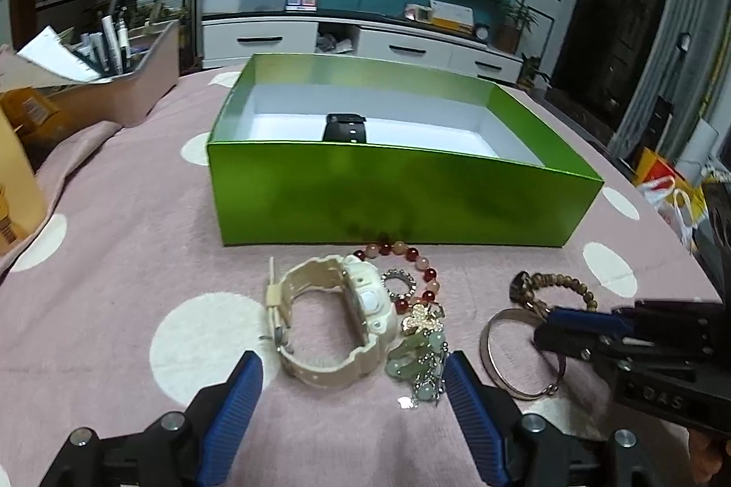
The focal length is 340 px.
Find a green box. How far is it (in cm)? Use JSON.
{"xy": [466, 166], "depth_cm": 18.2}
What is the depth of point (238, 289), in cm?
18.6
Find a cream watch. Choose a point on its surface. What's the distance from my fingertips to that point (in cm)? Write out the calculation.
Where the fingertips would meet: at (351, 356), depth: about 13.1 cm
Cream watch: at (368, 303), depth: about 14.5 cm
Ahead = object depth - fingertip depth = 14.5 - 13.1 = 1.4 cm
Right of the fingertips: about 0.7 cm
Down from the fingertips: about -2.0 cm
Distance = sqrt(ahead^2 + right^2 + down^2) = sqrt(1.4^2 + 0.7^2 + (-2.0)^2) = 2.5 cm
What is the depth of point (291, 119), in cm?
33.1
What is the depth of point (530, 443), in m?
0.066
